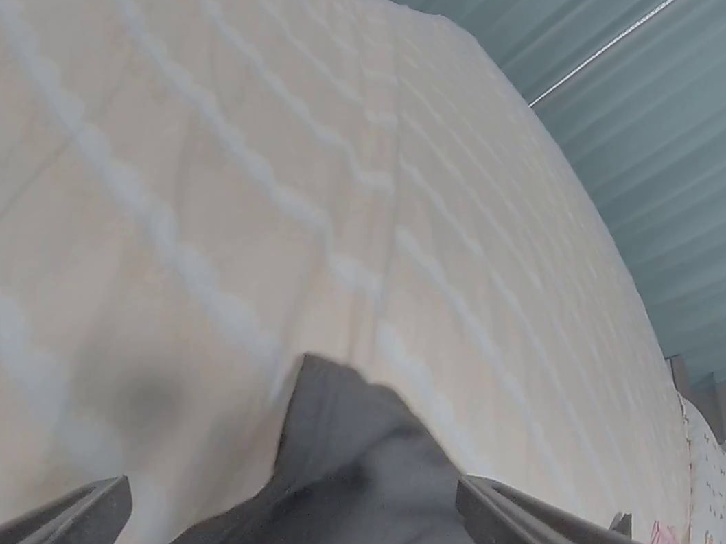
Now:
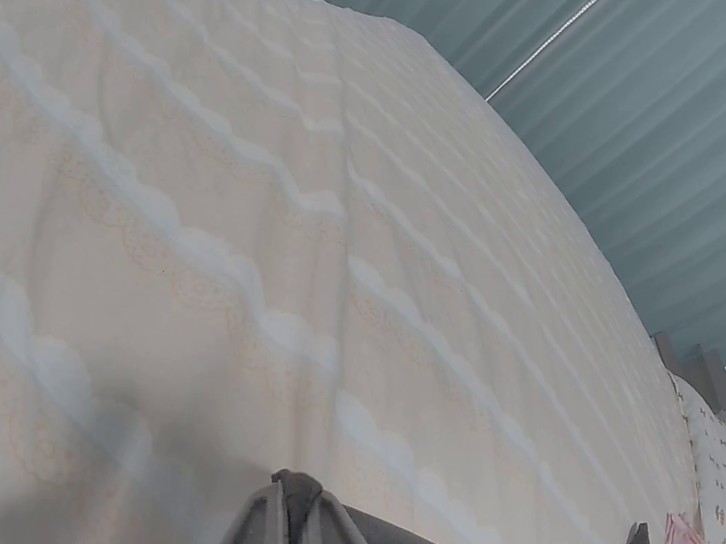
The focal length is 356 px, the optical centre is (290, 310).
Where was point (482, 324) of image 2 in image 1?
[496, 297]
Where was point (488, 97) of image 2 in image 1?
[532, 102]
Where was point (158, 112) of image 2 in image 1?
[257, 93]
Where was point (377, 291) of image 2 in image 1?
[415, 253]
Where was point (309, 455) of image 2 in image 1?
[359, 354]
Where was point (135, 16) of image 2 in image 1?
[232, 8]
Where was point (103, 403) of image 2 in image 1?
[226, 293]
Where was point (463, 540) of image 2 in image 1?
[464, 455]
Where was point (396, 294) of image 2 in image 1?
[429, 258]
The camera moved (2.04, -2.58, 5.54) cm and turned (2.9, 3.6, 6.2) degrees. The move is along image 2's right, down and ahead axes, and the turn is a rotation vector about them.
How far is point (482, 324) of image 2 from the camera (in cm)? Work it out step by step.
In image 1: (496, 297)
Lens distortion: too large to triangulate
Estimated depth ≈ 24.3 cm
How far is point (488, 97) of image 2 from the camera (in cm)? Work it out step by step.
In image 1: (532, 102)
Lens distortion: too large to triangulate
Estimated depth ≈ 109.6 cm
